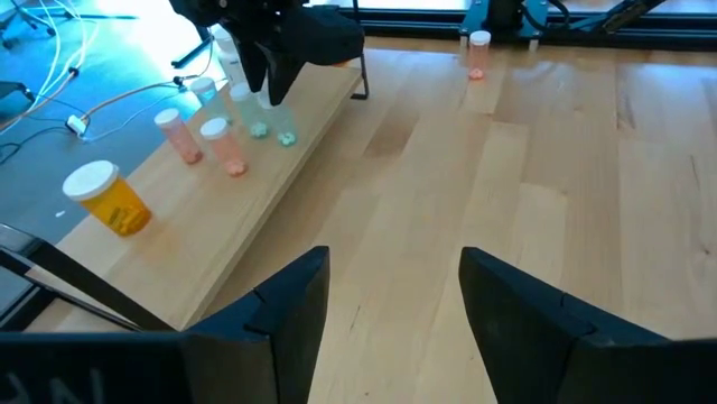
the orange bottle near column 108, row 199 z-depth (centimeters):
33.4
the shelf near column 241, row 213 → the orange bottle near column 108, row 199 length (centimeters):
12.0
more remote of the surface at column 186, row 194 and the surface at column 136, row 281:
surface at column 186, row 194
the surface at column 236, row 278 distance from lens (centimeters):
36.5
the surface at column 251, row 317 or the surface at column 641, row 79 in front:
surface at column 251, row 317
